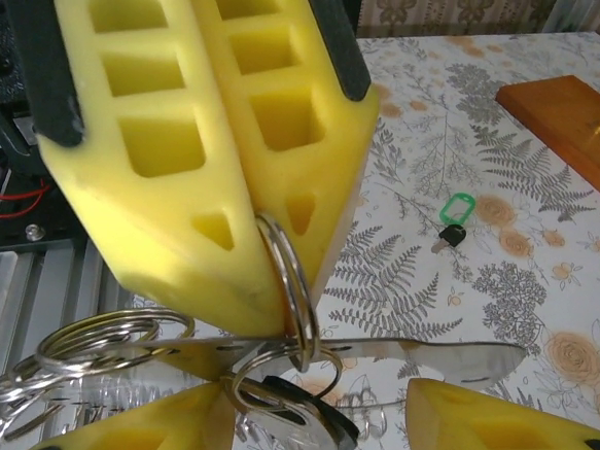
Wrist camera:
Operator: What is the projected distance from the fingertips to the black-tagged key @ (453, 234) along the approach direction, in inches? No need to be exact. Number only.
Robot: 10
Operator: Is the target, the black-tagged key @ (453, 234), left or right of where the fingers are?
Robot: right
